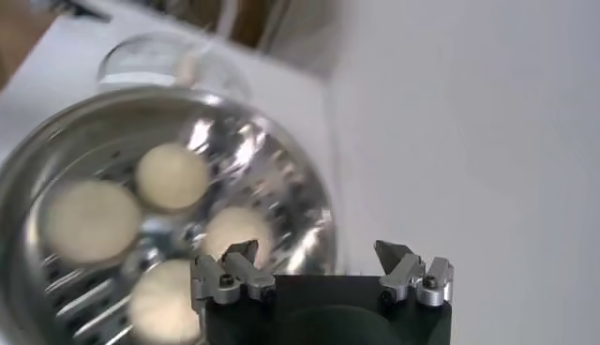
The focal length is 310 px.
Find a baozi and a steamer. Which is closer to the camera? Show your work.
Baozi: at (171, 176), depth: about 32.2 cm
Steamer: at (282, 155), depth: about 38.2 cm
Depths: 32.2 < 38.2
Answer: baozi
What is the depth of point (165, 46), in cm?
65.6
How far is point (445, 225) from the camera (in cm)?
40.1
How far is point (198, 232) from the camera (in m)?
0.346
